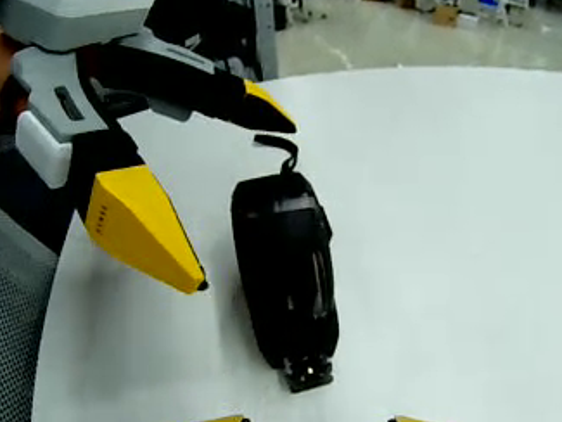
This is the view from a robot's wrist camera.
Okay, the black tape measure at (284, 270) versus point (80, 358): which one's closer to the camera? the black tape measure at (284, 270)
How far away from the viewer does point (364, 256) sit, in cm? 23.7 centimeters
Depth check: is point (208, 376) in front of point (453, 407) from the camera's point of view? no
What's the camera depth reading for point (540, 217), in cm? 24.3 centimeters
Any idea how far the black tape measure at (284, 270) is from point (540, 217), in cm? 22.3 centimeters
